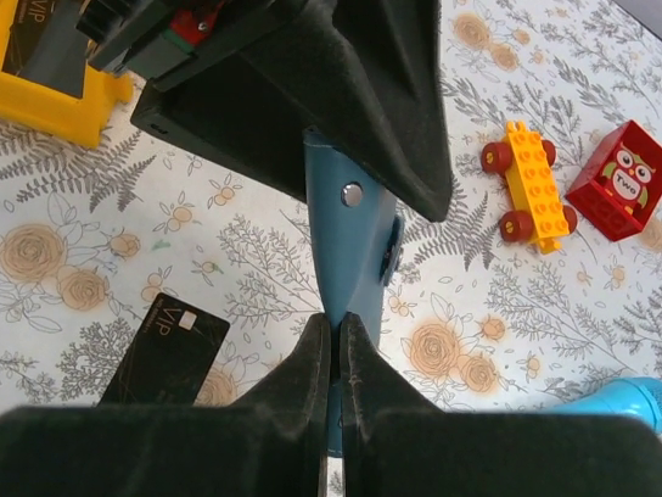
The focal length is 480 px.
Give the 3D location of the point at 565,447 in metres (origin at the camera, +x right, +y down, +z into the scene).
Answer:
(0.016, 0.013, 0.031)

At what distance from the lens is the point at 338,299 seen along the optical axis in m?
0.130

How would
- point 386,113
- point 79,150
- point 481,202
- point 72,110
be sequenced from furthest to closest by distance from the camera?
point 481,202 > point 79,150 > point 72,110 > point 386,113

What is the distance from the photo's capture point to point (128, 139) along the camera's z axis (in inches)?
13.89

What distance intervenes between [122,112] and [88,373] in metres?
0.188

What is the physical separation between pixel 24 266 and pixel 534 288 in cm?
38.5

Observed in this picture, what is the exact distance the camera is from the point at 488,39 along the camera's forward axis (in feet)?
1.550

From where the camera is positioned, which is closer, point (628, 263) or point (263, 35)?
point (263, 35)

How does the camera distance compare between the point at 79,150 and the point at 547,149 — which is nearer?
the point at 79,150

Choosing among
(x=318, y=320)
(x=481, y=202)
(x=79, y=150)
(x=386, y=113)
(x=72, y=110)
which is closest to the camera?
(x=386, y=113)

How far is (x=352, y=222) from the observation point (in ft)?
0.414

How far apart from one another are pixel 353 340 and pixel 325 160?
4.6 cm

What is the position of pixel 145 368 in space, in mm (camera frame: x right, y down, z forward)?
(-121, 78, 310)

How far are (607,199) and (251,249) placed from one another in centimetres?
30.8

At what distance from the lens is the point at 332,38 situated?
88 mm

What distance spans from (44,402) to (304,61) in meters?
0.293

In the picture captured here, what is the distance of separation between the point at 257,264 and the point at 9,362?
0.544ft

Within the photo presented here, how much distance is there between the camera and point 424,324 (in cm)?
36.8

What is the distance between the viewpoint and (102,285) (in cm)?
31.9

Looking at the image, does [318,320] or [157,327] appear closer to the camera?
[318,320]

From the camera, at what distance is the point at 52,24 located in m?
0.355

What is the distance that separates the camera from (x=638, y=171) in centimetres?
44.2

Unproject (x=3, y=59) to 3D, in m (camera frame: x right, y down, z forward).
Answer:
(-0.232, -0.134, 0.344)
